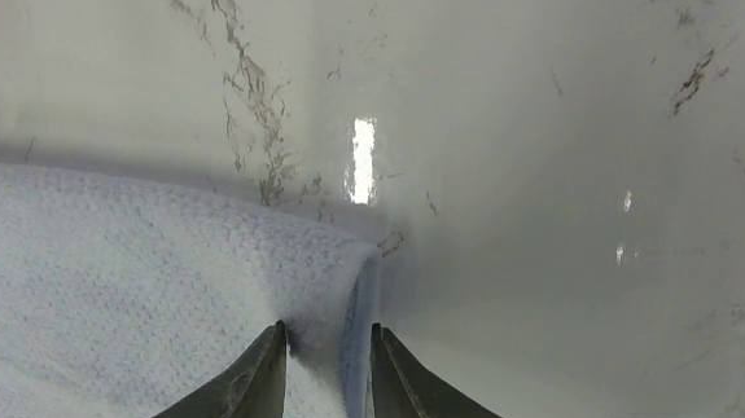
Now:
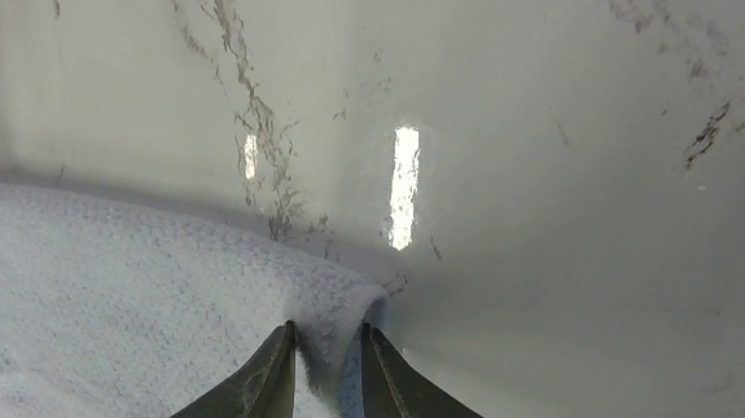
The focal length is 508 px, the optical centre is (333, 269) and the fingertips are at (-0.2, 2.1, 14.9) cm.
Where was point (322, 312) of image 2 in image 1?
[317, 271]
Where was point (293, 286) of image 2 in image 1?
[285, 248]
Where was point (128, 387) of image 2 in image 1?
[109, 367]
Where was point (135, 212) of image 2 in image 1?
[113, 182]
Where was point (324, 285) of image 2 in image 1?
[317, 245]
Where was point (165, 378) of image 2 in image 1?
[148, 354]
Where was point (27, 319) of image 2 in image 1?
out of view
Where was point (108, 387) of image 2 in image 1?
[86, 369]
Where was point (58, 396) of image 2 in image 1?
[30, 384]
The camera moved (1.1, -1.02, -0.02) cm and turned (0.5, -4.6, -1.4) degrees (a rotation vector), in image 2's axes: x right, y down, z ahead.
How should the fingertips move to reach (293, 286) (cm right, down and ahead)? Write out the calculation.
Match in image 1: (285, 248)
Lens distortion: small
With the camera's turn undone = (285, 248) rotated by (-0.5, 4.6, 1.4) degrees = (326, 252)
Shift in y = 252 - 286 = -34 px
Pixels from centre = 252 - 269 = -17 px
Depth = (focal length * move down - pixels from centre * move ahead) / shift = (508 * (-1.02) - (-17) * (-0.02)) / (-34) = (-518.16 - 0.34) / (-34) = -518.5 / (-34) = 15.2 cm
Right of the camera = (x - centre x) * depth / focal length = (293 - 333) * 15.2 / 508 = -1.2 cm
Down from the camera = (y - centre y) * depth / focal length = (286 - 269) * 15.2 / 508 = 0.5 cm
Offset = (right, down, depth) - fingertips = (-1.2, 0.5, 15.2) - (-0.2, 2.1, 14.9) = (-1.0, -1.6, 0.3) cm
Between the fingers? maybe
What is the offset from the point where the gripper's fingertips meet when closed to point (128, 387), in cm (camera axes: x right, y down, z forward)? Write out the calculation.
Match in image 1: (109, 367)
Lens distortion: small
With the camera's turn undone = (109, 367) rotated by (-0.5, 4.6, 1.4) degrees = (154, 364)
Shift in x = 154 - 128 = 26 px
Pixels from centre = 154 - 333 = -179 px
Depth = (focal length * move right - pixels from centre * move ahead) / shift = (508 * 1.1 - (-179) * (-0.02)) / 26 = (558.8 - 3.58) / 26 = 555.22 / 26 = 21.4 cm
Right of the camera = (x - centre x) * depth / focal length = (128 - 333) * 21.4 / 508 = -8.6 cm
Down from the camera = (y - centre y) * depth / focal length = (387 - 269) * 21.4 / 508 = 5.0 cm
Offset = (right, down, depth) - fingertips = (-8.6, 5.0, 21.4) - (-0.2, 2.1, 14.9) = (-8.4, 2.9, 6.5) cm
Between the fingers? no
